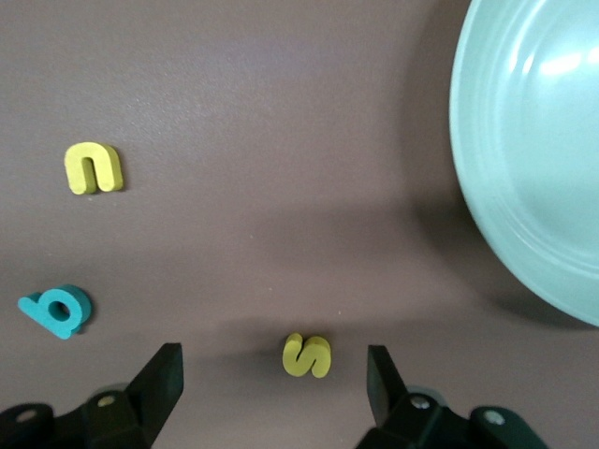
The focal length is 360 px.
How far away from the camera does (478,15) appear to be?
5.36 inches

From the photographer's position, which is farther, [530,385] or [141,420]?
[530,385]

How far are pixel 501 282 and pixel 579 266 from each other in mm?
33

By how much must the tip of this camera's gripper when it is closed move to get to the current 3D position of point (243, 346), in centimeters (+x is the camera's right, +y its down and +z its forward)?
(-2.0, 0.4, 2.7)

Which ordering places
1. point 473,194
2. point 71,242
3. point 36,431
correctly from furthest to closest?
point 71,242 → point 473,194 → point 36,431

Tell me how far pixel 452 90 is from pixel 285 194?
84mm

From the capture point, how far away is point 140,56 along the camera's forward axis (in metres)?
0.170

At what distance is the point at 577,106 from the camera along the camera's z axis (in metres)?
0.157

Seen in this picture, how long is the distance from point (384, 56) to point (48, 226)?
18.7 centimetres

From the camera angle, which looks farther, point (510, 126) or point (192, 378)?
point (192, 378)

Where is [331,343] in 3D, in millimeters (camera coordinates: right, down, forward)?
(16, 61, 188)

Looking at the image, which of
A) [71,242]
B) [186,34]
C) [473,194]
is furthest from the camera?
[71,242]

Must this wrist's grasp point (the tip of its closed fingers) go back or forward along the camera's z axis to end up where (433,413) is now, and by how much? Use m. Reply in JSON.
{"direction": "back", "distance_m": 0.061}

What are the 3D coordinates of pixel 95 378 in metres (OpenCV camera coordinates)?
(-0.115, 0.085, 0.200)

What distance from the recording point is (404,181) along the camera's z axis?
0.563 ft

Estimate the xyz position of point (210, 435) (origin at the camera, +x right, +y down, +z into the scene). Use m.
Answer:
(-0.051, 0.118, 0.201)

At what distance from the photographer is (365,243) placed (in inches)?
7.01

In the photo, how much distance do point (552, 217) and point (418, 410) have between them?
0.377ft

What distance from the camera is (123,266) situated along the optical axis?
188 mm

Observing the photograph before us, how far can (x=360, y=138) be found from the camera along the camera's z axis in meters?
0.170

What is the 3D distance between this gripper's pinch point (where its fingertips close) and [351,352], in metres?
0.044

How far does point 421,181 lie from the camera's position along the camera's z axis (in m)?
0.171

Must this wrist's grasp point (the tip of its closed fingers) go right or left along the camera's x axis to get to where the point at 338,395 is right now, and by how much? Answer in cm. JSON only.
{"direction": "right", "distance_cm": 3.0}

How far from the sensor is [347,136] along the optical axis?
170mm

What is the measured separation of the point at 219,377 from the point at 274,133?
0.132 m

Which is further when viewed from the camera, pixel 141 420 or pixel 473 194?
pixel 473 194

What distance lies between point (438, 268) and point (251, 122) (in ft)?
0.378
